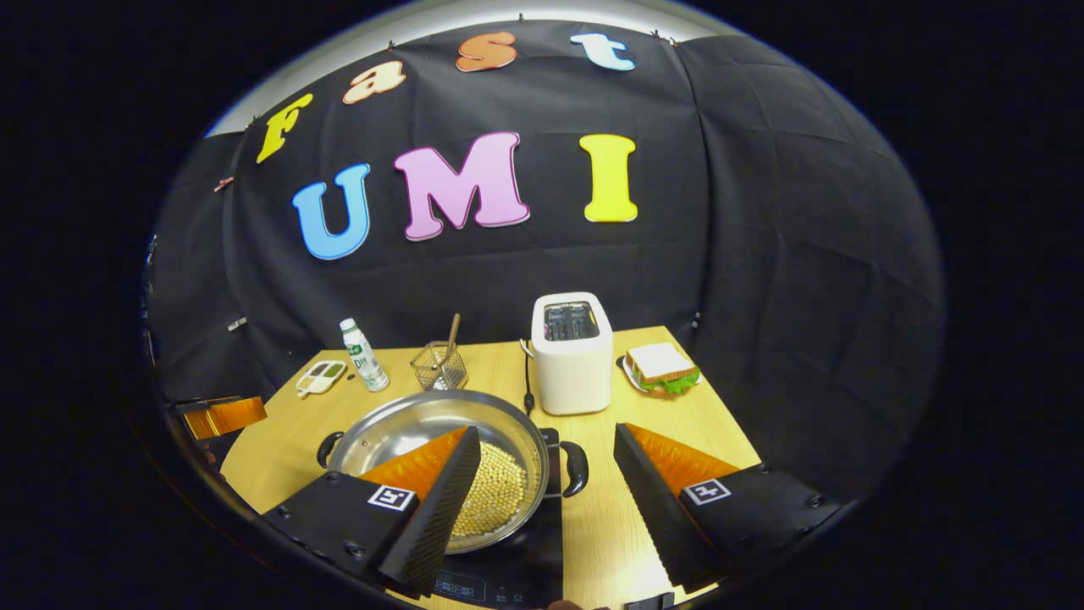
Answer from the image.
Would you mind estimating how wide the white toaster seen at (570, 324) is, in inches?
Around 4.5 inches, I'd say.

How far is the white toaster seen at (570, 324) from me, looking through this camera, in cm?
It's about 45.2 centimetres away.

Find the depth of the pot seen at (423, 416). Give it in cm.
34.3 centimetres or so.

